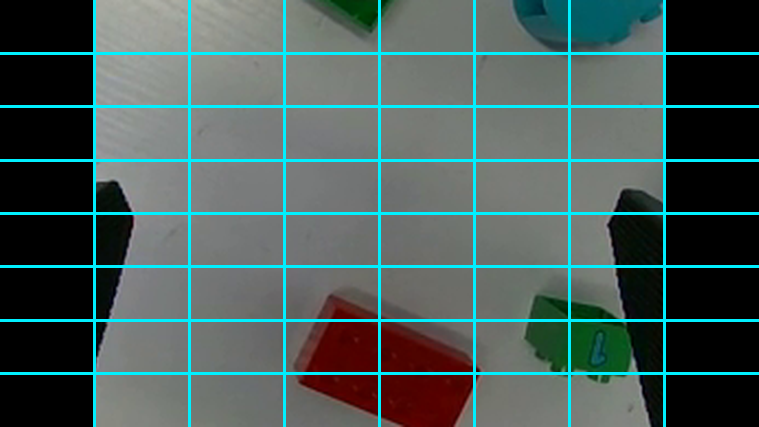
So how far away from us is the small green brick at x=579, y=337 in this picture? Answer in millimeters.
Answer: Around 330 millimeters.
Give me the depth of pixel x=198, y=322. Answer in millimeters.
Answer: Around 329 millimeters.
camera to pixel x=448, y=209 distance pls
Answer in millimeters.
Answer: Around 341 millimeters.
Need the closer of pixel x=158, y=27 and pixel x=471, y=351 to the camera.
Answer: Pixel x=158, y=27.
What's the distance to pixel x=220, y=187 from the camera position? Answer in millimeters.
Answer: Around 321 millimeters.
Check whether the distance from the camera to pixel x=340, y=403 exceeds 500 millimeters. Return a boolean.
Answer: False
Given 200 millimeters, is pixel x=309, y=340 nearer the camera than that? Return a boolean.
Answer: False
